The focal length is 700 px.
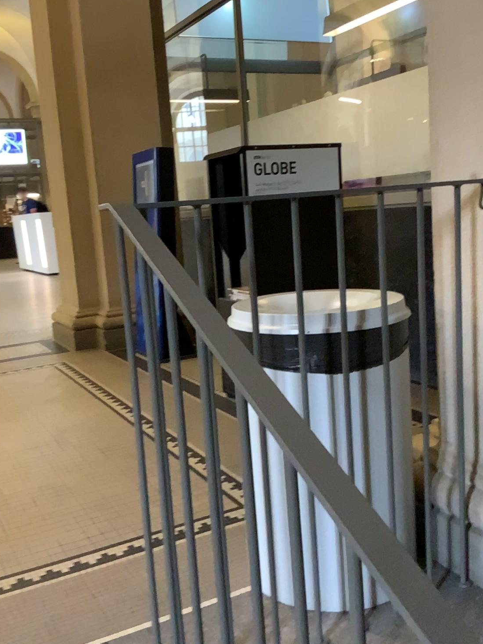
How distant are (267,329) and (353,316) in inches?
7.9

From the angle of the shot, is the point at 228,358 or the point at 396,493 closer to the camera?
the point at 228,358

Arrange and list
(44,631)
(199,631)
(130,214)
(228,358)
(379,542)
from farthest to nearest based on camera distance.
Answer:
(44,631) > (199,631) > (130,214) > (228,358) > (379,542)

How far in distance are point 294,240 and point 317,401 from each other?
57.8 inches

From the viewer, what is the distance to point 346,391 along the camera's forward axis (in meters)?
1.63

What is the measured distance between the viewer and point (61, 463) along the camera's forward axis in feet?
9.38

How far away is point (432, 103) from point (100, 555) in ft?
5.08

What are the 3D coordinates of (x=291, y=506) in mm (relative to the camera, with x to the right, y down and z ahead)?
(108, 402, 1536)

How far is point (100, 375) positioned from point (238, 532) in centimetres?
258

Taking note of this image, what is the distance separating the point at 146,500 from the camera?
1.26 m

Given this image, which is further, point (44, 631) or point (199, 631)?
point (44, 631)

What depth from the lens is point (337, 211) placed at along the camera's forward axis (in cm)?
232

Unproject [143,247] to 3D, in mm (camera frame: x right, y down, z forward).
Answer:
(-150, -114, 1072)

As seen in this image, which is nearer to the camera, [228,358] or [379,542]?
[379,542]

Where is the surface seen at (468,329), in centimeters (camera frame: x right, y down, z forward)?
(58, 2, 179)

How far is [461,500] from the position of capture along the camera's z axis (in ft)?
6.01

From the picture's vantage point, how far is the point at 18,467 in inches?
112

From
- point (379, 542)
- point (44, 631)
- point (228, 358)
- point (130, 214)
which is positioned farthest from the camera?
point (44, 631)

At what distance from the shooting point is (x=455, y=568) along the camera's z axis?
5.99 feet

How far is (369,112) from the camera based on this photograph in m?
3.82

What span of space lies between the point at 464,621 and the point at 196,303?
1129 millimetres

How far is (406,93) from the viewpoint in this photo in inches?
144

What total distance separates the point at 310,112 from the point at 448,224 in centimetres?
284
